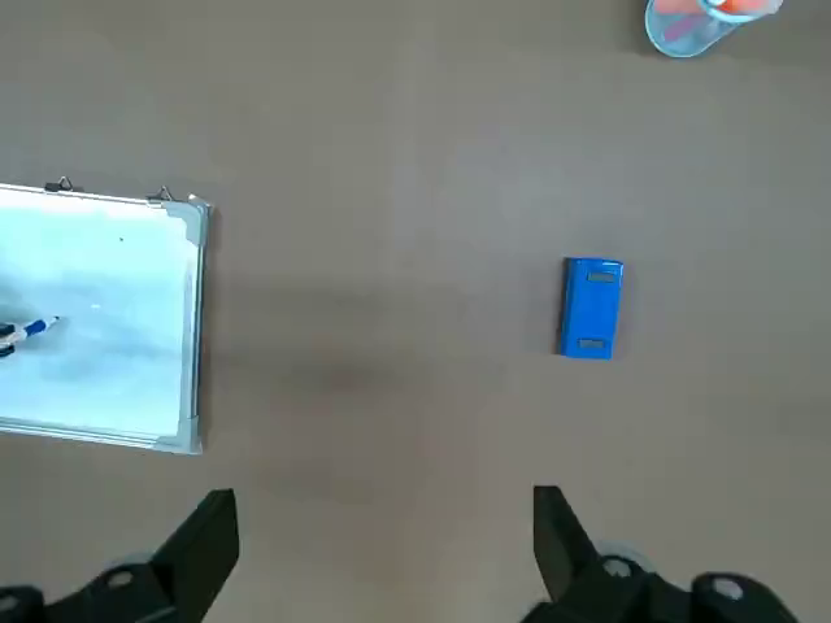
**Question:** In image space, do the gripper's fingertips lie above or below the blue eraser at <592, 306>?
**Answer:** below

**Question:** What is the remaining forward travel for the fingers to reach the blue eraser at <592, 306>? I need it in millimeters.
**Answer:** 387 mm

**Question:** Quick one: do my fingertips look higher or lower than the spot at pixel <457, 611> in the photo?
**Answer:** higher

